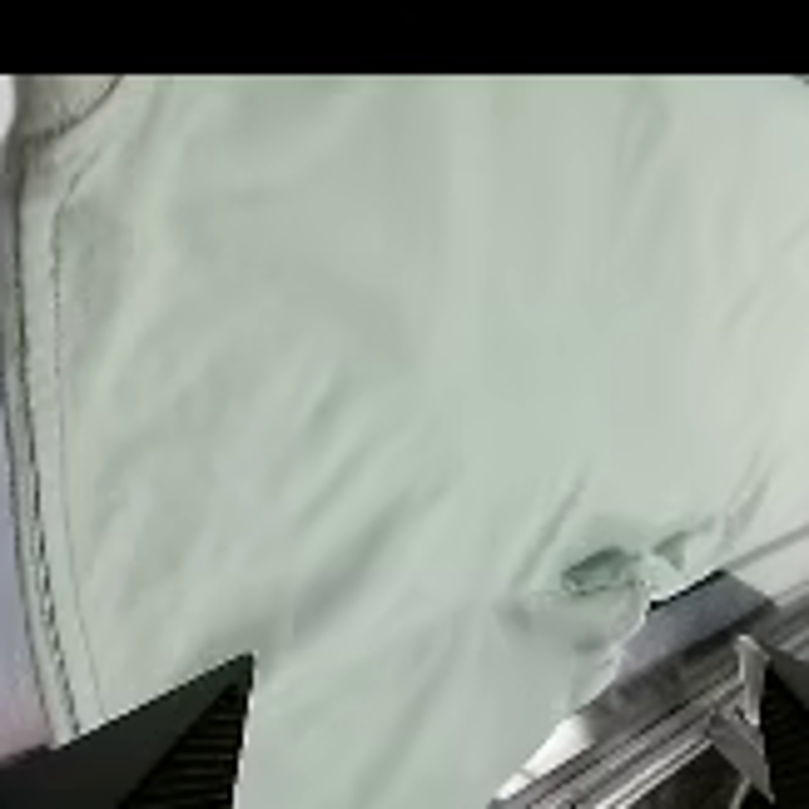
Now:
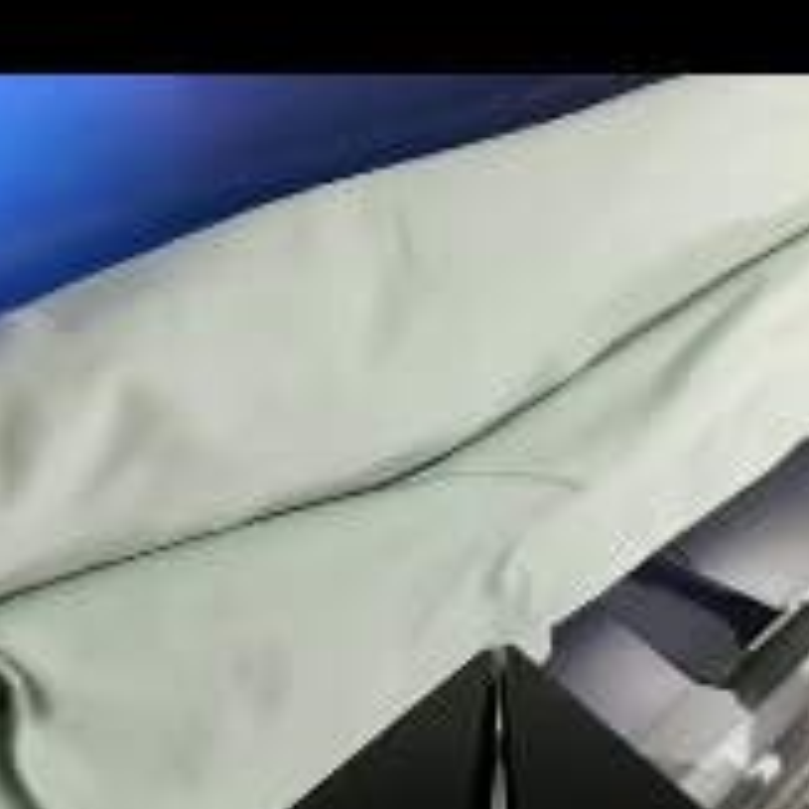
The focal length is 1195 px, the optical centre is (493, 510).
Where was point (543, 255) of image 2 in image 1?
out of view
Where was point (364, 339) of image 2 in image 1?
out of view
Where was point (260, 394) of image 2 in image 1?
out of view
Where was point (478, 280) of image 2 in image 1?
out of view
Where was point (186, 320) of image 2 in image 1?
out of view
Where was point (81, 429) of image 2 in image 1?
out of view
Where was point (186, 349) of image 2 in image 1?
out of view
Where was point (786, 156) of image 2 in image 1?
out of view
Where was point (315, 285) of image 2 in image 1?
out of view
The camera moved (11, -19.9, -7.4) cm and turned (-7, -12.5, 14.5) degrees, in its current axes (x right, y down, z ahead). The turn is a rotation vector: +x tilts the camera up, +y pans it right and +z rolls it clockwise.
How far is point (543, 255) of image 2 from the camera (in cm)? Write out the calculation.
In image 1: out of view, so can't triangulate
Depth ≈ 36.7 cm
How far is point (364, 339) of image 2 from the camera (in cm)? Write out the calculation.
In image 1: out of view, so can't triangulate
Depth ≈ 32.4 cm
